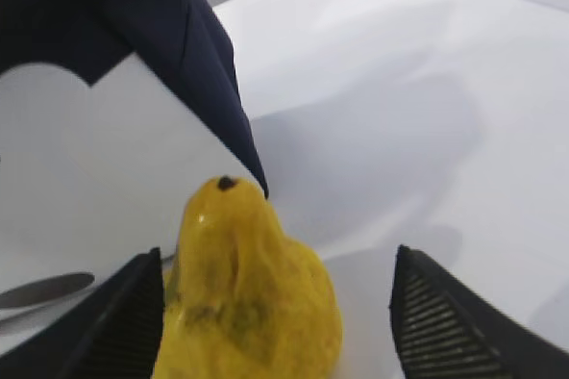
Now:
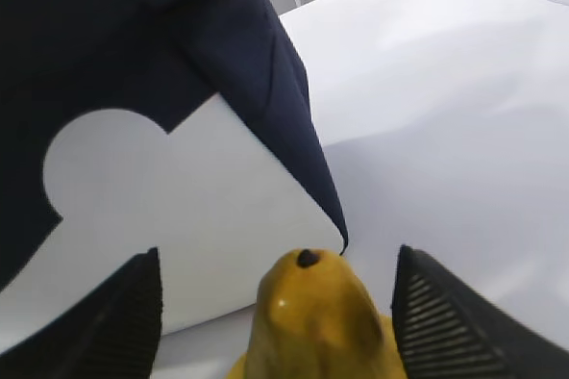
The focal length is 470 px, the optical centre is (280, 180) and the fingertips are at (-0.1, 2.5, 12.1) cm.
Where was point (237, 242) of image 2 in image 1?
[160, 188]
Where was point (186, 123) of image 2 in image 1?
[107, 78]
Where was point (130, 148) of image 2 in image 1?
[57, 99]
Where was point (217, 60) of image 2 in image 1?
[132, 23]
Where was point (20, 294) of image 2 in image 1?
out of view
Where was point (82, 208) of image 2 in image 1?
[17, 150]
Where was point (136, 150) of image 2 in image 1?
[63, 100]
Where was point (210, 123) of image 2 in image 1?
[129, 79]
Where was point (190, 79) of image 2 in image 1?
[108, 39]
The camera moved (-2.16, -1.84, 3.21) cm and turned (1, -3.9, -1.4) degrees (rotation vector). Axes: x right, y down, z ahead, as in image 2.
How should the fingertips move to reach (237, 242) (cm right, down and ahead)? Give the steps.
Match in image 1: (160, 188)
Lens distortion: small
Without the rotation = (160, 188) rotated by (-1, 3.9, 1.4) degrees = (193, 194)
Disparity in y = 194 - 242 = -48 px
Pixels from centre = 194 - 180 = 14 px
Depth = (focal length * move down - pixels from centre * move ahead) / disparity = (470 * (-1.84) - 14 * 3.21) / (-48) = (-864.8 - 44.94) / (-48) = -909.74 / (-48) = 19.0 cm
Right of the camera = (x - centre x) * depth / focal length = (237 - 280) * 19.0 / 470 = -1.7 cm
Down from the camera = (y - centre y) * depth / focal length = (242 - 180) * 19.0 / 470 = 2.5 cm
From the fingertips = (right, down, depth) - fingertips = (-1.7, 2.5, 19.0) - (-0.1, 2.5, 12.1) = (-1.6, 0.0, 6.9) cm
Between the fingers? no
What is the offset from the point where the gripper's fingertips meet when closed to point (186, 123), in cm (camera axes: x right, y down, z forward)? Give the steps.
Match in image 1: (107, 78)
Lens distortion: small
Without the rotation = (107, 78) rotated by (-1, 3.9, 1.4) degrees = (145, 85)
Disparity in x = 145 - 186 = -41 px
Pixels from centre = 145 - 280 = -135 px
Depth = (focal length * move right - pixels from centre * move ahead) / disparity = (470 * (-2.16) - (-135) * 3.21) / (-41) = (-1015.2 - (-433.35)) / (-41) = -581.85 / (-41) = 14.2 cm
Right of the camera = (x - centre x) * depth / focal length = (186 - 280) * 14.2 / 470 = -2.8 cm
Down from the camera = (y - centre y) * depth / focal length = (123 - 180) * 14.2 / 470 = -1.7 cm
From the fingertips = (right, down, depth) - fingertips = (-2.8, -1.7, 14.2) - (-0.1, 2.5, 12.1) = (-2.7, -4.2, 2.1) cm
Between the fingers? no
